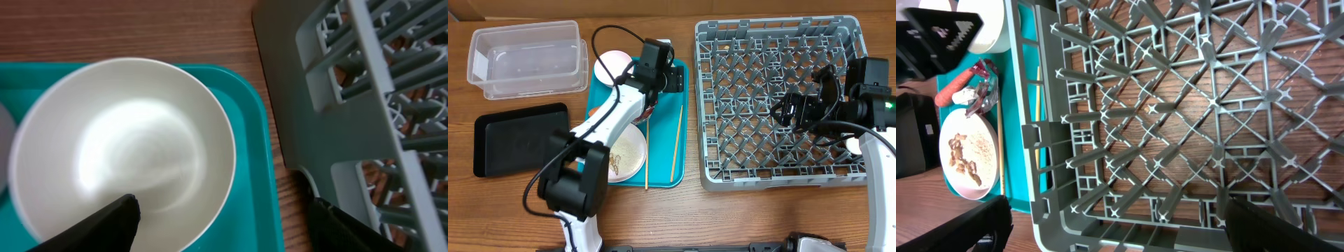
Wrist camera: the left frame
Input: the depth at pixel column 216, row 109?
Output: 14.5 cm
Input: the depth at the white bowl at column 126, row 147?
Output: 15.6 cm
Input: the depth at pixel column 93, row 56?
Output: 18.7 cm
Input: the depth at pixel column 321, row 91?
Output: 15.0 cm
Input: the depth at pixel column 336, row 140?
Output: 14.1 cm
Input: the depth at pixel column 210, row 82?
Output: 19.5 cm
